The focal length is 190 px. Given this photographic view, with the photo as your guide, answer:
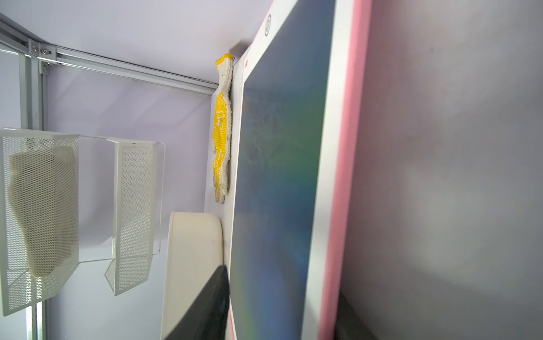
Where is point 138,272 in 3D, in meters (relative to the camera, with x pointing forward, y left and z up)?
(0.466, 0.319, -0.243)

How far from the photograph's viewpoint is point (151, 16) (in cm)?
27.4

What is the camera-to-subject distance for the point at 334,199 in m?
0.06

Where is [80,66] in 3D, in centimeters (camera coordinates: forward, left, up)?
(46.6, 46.1, 22.9)

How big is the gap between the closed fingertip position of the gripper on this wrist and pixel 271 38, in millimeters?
136

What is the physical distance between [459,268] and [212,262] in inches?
11.61

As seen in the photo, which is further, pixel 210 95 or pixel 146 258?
pixel 210 95

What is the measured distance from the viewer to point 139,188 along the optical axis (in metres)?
0.45

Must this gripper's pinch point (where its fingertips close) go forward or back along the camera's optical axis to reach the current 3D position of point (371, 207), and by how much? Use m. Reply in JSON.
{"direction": "back", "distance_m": 0.023}

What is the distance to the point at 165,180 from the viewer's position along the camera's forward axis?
0.58 m

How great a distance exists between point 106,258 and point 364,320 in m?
0.71

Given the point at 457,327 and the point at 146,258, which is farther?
the point at 146,258

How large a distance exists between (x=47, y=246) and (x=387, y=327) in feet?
2.01

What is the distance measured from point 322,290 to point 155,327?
809mm

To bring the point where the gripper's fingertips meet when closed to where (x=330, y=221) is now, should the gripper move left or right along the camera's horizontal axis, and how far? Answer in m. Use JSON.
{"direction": "right", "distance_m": 0.020}

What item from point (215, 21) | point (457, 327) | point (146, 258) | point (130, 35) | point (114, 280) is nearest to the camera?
point (457, 327)

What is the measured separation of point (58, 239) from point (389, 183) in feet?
2.08

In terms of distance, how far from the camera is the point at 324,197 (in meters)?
0.07

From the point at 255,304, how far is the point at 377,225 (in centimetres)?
10.3

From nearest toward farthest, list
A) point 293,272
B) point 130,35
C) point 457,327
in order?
point 457,327 → point 293,272 → point 130,35

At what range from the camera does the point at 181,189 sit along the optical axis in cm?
60.4

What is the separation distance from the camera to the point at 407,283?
0.06 meters

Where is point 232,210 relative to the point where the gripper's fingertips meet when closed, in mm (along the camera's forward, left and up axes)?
(173, 50, -7)

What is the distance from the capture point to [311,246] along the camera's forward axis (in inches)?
2.86

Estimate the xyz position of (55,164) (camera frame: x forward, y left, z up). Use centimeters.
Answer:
(40.4, 45.2, 0.4)

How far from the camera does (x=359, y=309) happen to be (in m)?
0.07

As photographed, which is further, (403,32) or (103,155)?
(103,155)
